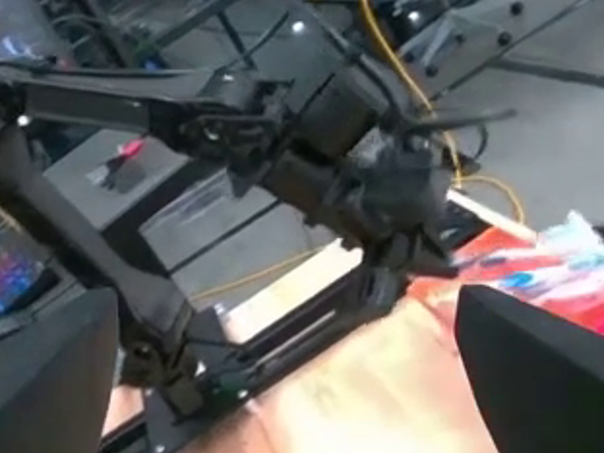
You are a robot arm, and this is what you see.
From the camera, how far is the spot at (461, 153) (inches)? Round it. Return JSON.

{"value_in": 104}

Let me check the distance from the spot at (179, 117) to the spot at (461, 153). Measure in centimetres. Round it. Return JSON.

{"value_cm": 229}

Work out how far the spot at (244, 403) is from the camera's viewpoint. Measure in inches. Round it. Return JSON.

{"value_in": 27}

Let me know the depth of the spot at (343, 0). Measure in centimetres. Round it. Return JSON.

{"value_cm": 235}

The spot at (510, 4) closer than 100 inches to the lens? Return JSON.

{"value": false}

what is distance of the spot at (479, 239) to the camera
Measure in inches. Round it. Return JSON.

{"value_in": 25}

